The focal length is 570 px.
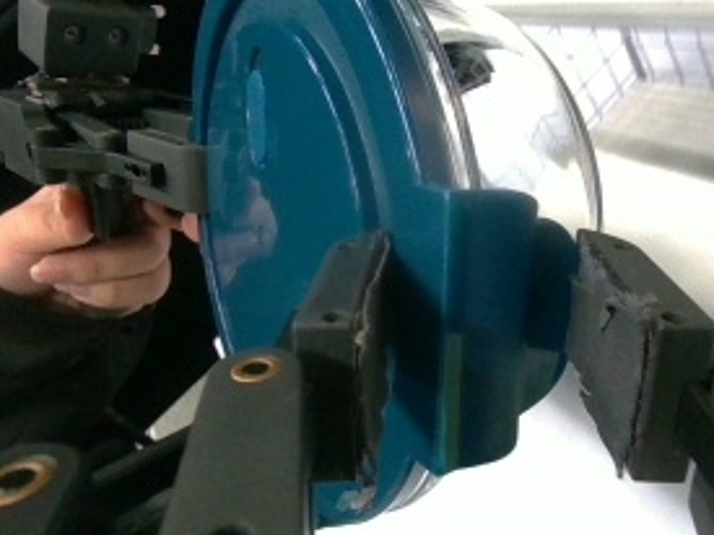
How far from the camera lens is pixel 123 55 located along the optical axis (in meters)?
0.27

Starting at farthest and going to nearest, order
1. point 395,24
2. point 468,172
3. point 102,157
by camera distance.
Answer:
point 102,157, point 395,24, point 468,172

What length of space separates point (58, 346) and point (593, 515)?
0.965ft

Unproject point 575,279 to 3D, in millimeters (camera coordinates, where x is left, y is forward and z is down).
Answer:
(-41, 103, 2)

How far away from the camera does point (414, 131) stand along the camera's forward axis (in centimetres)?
9.6

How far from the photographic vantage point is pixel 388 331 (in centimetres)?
9.9

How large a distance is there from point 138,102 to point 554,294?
0.22 m

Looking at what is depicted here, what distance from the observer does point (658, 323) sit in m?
0.07

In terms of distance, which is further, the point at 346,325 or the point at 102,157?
the point at 102,157

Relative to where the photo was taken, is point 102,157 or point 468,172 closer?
point 468,172

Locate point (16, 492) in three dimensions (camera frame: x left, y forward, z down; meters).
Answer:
(0.033, 0.059, 0.022)

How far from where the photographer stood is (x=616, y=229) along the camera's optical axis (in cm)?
33.7

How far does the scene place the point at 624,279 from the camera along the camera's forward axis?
0.08m

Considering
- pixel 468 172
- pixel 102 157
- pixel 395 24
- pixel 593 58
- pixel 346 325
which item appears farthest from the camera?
pixel 593 58

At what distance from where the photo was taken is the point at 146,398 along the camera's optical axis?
151.4 cm

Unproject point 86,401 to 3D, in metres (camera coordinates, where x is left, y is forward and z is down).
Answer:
(0.167, 0.374, 0.083)

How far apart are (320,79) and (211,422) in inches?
4.02

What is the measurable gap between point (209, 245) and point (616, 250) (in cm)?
16.9

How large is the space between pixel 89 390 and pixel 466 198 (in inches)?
13.15

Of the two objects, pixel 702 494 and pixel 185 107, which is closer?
pixel 702 494

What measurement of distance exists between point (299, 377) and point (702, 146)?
1.158ft

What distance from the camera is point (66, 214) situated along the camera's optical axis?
24.5cm

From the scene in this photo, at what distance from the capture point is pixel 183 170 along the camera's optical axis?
19.6cm
